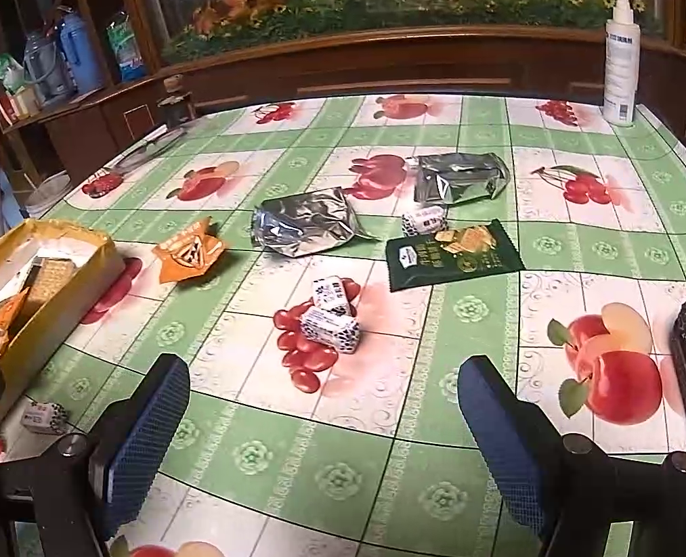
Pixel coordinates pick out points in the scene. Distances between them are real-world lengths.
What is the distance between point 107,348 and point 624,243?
40.9 cm

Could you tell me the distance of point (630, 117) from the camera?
403 mm

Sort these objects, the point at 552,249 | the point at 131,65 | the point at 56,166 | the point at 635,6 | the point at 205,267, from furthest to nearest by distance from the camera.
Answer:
the point at 56,166, the point at 131,65, the point at 635,6, the point at 205,267, the point at 552,249

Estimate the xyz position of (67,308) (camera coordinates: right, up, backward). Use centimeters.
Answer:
(-22.6, -2.9, -29.0)

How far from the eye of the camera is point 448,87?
1119 millimetres

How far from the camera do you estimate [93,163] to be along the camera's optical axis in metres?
1.46

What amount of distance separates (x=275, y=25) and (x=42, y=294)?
1.18 m

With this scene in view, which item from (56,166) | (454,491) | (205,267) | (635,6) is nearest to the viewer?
(454,491)

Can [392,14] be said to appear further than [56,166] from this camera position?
No

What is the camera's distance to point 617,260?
263 mm

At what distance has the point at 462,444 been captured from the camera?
19.4 cm

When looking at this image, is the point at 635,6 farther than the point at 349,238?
Yes

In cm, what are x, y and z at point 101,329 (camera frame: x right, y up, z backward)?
(-19.5, -4.5, -29.8)

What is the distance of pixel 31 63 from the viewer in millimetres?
1179

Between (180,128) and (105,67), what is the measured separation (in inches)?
45.46

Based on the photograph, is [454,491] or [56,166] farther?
[56,166]

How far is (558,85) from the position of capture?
3.324 ft

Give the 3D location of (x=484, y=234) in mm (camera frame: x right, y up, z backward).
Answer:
(105, 31, -297)

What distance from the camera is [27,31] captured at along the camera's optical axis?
141.1cm

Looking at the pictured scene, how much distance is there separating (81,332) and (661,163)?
58.7 centimetres

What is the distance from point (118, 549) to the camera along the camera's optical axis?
165 millimetres

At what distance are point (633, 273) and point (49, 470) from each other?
33.2 cm

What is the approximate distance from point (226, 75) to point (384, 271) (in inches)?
48.73
